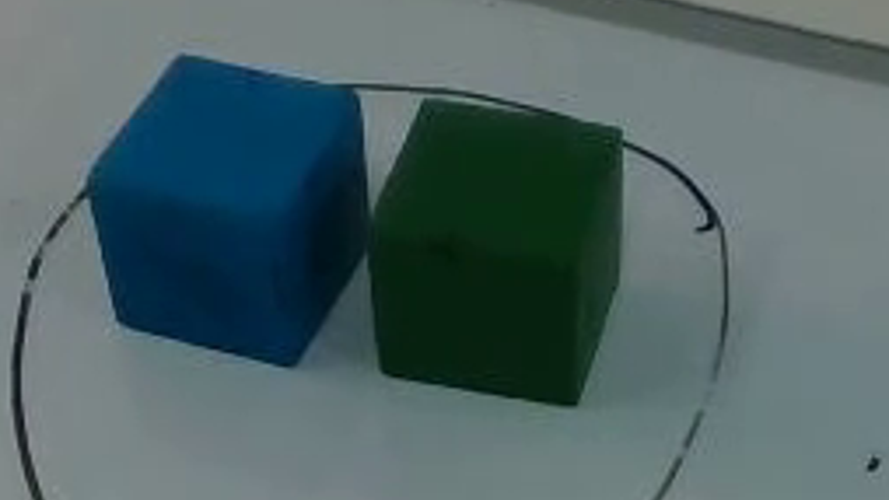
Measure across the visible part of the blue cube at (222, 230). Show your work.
True size ≈ 6.6 cm
Opposite edges: (198, 343), (256, 73)
Size in the image = √((256 - 198)² + (343 - 73)²) = 276 px
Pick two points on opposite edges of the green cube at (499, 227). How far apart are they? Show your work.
True size ≈ 6.5 cm
Opposite edges: (472, 390), (518, 114)
Size in the image = √((518 - 472)² + (390 - 114)²) = 280 px
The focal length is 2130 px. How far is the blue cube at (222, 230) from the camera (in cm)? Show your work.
Distance from the camera = focal length · true size / size in the image = 2130 · 6.6 / 276 = 50.9 cm
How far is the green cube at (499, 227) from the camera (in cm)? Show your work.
Distance from the camera = focal length · true size / size in the image = 2130 · 6.5 / 280 = 49.4 cm
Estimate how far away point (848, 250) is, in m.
0.546
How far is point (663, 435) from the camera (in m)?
0.504
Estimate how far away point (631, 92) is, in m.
0.590
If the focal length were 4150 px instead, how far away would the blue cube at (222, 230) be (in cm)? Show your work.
Distance from the camera = focal length · true size / size in the image = 4150 · 6.6 / 276 = 99.2 cm
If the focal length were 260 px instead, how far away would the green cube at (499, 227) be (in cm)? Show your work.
Distance from the camera = focal length · true size / size in the image = 260 · 6.5 / 280 = 6.0 cm
